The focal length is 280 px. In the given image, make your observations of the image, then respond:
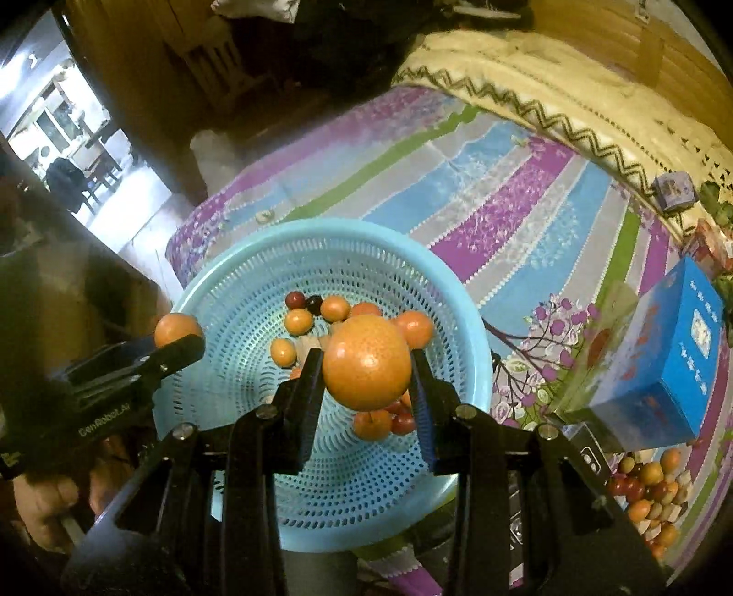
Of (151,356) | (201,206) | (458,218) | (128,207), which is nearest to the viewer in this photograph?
(151,356)

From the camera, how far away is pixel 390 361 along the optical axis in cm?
10.6

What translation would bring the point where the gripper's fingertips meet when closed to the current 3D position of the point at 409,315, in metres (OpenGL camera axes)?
(0.050, 0.011, -0.169)

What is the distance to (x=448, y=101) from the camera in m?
0.602

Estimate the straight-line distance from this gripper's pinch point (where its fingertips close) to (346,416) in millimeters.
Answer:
214

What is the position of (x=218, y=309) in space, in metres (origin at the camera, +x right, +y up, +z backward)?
(-0.184, -0.023, -0.329)

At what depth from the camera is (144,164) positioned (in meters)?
2.231

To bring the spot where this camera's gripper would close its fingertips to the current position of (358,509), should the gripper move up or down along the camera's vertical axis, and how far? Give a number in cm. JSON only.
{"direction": "down", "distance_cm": 16.2}

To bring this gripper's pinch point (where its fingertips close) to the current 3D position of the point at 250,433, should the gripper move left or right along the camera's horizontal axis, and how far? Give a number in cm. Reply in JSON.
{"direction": "left", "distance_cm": 3.3}

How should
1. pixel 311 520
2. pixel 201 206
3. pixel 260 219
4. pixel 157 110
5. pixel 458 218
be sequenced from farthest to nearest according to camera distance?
pixel 157 110 → pixel 201 206 → pixel 260 219 → pixel 458 218 → pixel 311 520

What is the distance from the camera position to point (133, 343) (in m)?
0.160

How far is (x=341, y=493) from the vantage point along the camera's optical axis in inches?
9.71

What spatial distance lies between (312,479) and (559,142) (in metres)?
0.814

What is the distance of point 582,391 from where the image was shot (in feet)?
0.723

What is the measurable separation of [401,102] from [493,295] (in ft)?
2.026

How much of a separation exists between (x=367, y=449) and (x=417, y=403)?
0.785 ft

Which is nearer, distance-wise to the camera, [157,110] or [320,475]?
[320,475]

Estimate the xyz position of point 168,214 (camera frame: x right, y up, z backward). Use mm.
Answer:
(-1356, 541, -1582)

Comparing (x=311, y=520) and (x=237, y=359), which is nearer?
(x=311, y=520)

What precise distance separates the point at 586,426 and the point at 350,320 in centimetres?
24.3

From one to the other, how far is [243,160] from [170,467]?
1.492m

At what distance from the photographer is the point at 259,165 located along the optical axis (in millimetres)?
598

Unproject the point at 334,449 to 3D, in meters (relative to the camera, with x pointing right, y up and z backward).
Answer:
(-0.032, -0.185, -0.292)

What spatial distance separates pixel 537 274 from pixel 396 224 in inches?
9.11

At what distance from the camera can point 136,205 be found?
5.962 ft

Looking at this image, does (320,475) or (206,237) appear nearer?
(320,475)

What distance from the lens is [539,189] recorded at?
42.8 centimetres
